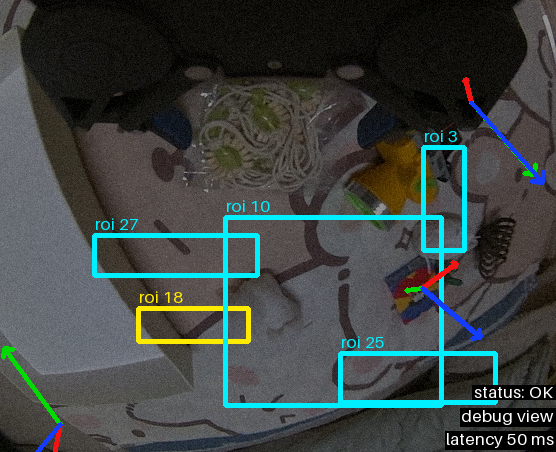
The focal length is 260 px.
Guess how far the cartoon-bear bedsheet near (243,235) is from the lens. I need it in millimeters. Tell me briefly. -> About 195 millimeters.
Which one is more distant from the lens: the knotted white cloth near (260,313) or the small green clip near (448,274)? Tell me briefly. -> The small green clip is further.
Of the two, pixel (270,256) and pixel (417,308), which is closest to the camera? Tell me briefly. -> Closer: pixel (270,256)
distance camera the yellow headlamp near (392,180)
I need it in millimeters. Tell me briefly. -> 173 millimeters or so.
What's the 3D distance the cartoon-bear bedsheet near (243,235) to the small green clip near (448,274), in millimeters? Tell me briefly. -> Around 271 millimeters.
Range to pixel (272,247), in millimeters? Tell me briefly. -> About 205 millimeters from the camera.
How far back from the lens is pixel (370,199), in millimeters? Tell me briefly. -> Looks like 175 millimeters.
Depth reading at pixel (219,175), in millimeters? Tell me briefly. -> The camera is 171 millimeters from pixel (219,175).
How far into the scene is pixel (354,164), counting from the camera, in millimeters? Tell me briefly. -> 197 millimeters, roughly.
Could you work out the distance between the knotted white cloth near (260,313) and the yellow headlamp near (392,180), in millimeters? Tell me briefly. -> The distance is about 141 millimeters.
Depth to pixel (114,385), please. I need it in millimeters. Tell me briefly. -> It's roughly 191 millimeters from the lens.
